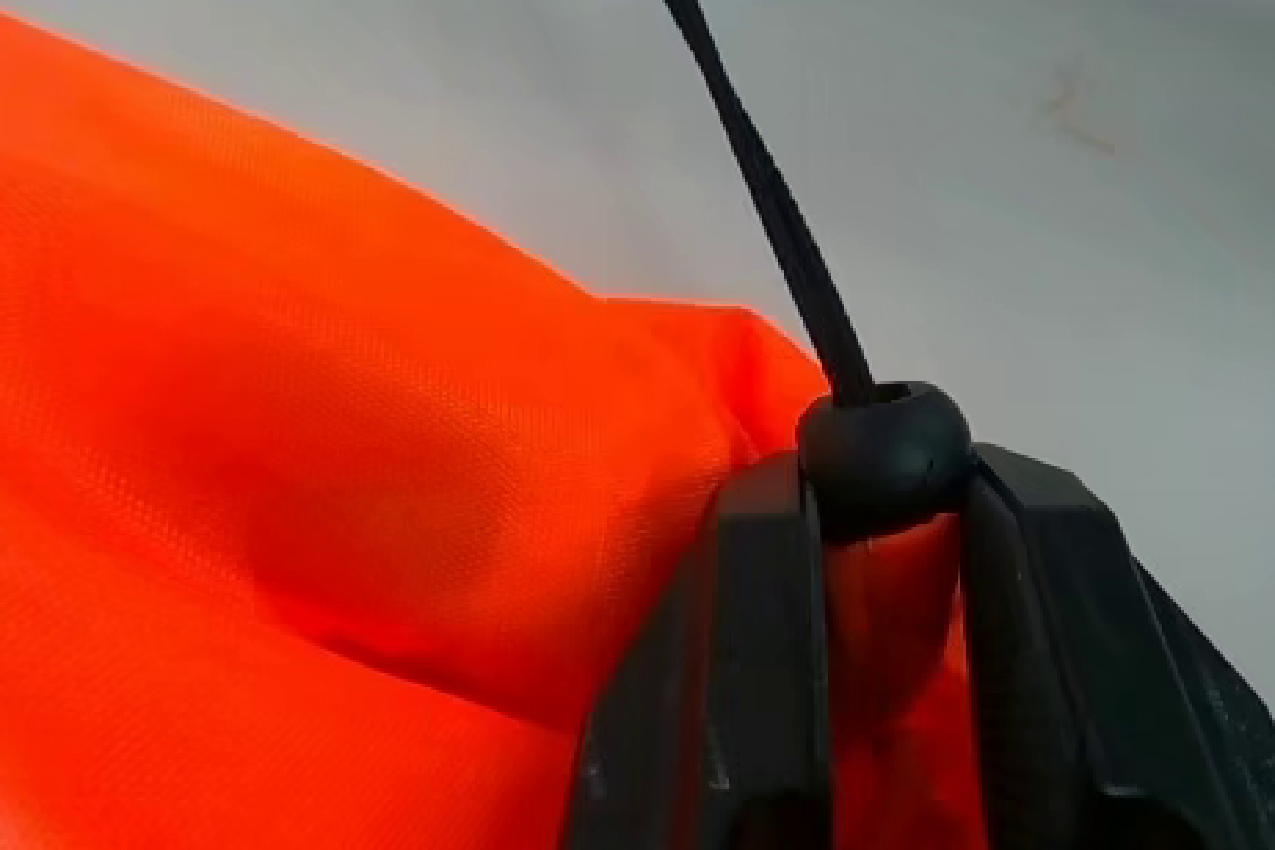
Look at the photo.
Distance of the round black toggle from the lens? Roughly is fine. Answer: 3 inches
